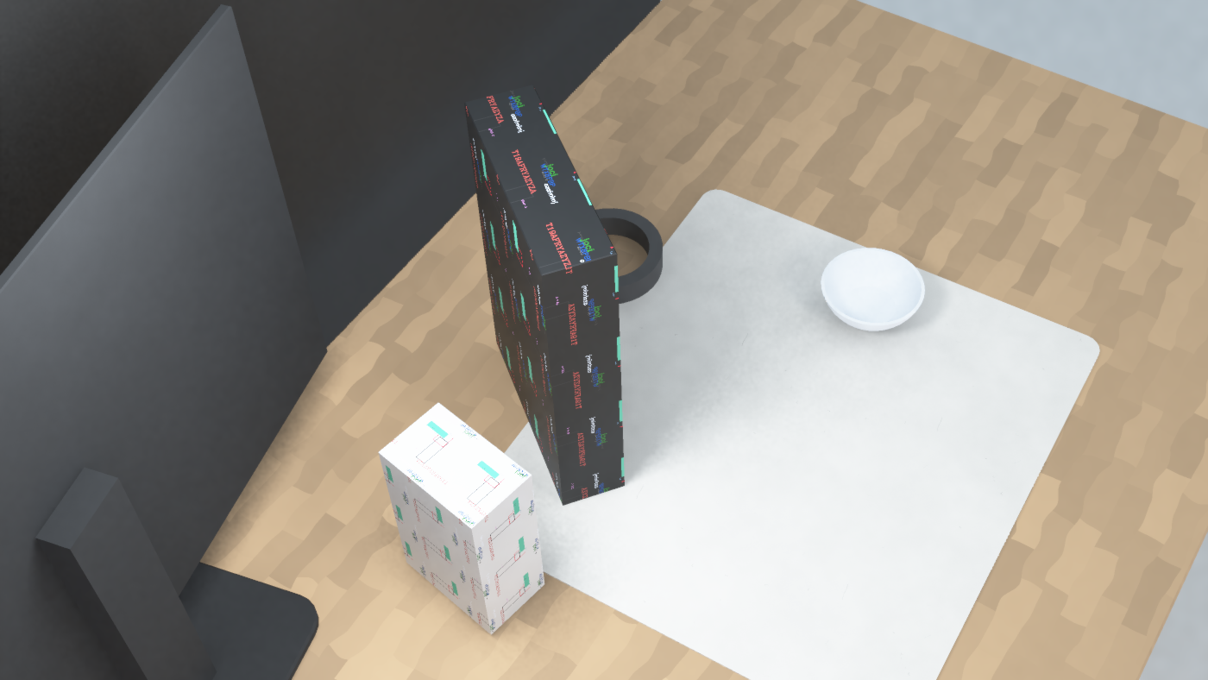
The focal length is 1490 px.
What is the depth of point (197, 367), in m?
1.05
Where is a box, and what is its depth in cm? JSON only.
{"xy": [464, 516], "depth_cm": 105.4}
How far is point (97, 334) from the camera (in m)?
0.92
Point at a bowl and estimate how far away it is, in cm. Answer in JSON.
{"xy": [872, 288], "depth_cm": 138.0}
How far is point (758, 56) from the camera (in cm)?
159.7
